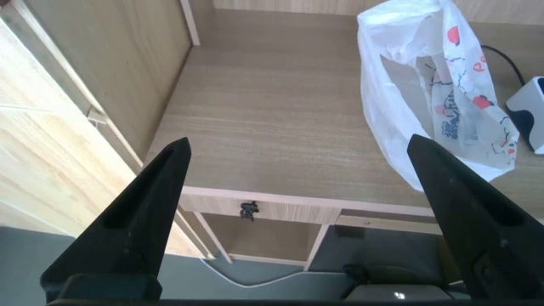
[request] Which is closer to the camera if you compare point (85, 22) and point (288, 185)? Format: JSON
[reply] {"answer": "point (85, 22)"}
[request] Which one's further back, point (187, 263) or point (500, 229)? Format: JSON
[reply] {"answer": "point (187, 263)"}
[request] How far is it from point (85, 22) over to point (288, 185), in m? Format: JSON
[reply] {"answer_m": 0.308}
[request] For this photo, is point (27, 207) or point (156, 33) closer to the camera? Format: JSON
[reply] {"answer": "point (156, 33)"}
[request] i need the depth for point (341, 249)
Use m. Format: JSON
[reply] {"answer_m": 1.028}
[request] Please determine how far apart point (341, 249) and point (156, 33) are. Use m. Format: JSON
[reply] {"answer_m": 0.905}
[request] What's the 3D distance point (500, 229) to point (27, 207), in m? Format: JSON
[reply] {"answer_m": 0.904}
